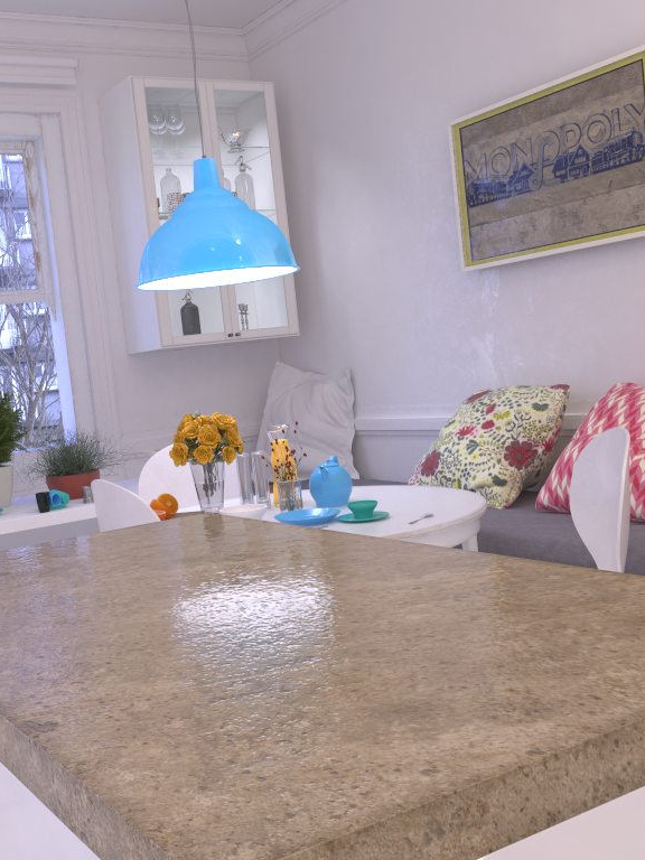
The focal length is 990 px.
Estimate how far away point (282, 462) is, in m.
3.271
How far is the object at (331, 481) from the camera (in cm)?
320.6
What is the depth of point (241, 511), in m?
2.966
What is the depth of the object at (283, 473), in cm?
310.1
